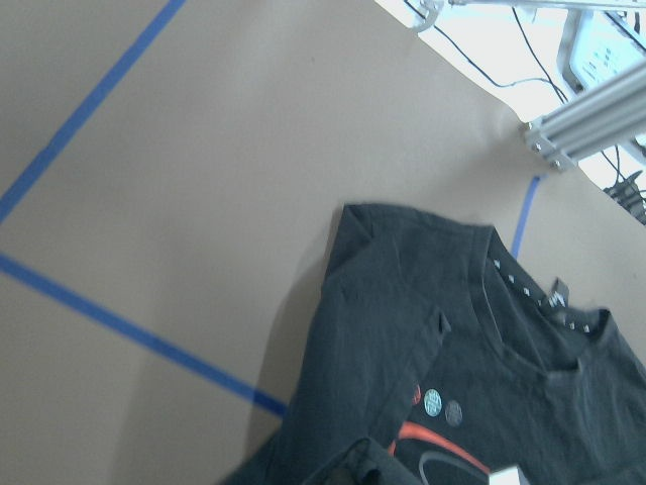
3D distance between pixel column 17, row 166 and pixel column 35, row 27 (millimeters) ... 109
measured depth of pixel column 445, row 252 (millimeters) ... 455
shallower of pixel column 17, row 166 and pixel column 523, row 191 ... pixel column 17, row 166
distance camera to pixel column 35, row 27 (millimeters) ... 342
